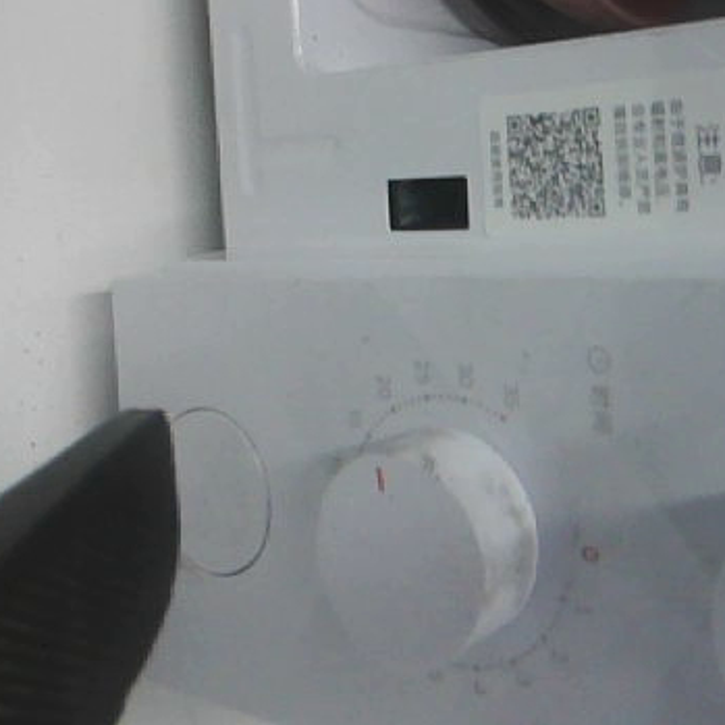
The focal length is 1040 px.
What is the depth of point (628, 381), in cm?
17.1
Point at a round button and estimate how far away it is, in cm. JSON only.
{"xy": [221, 493], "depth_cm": 22.5}
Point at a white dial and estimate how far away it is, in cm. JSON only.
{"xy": [431, 553], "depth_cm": 17.5}
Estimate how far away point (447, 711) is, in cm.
19.5
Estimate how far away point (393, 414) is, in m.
0.197
